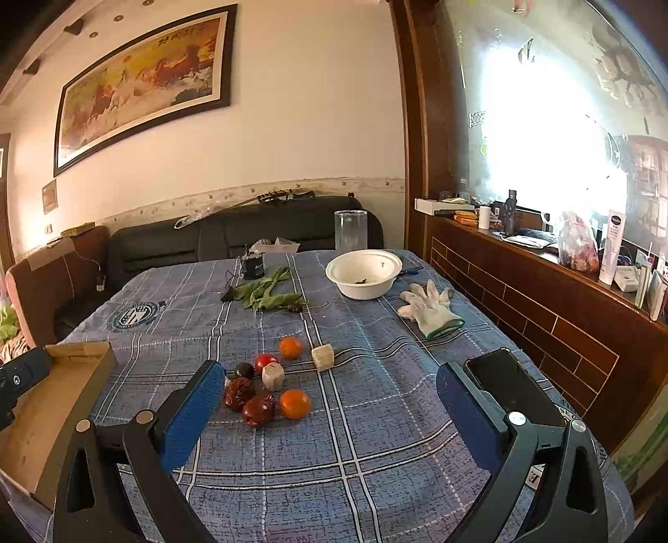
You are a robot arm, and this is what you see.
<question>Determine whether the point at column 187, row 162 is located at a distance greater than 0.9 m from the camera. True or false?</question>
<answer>True.</answer>
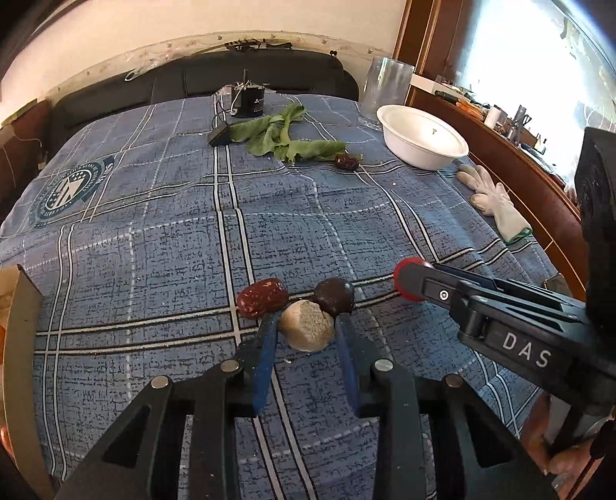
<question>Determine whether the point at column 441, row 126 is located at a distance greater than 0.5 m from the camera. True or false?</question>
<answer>False.</answer>
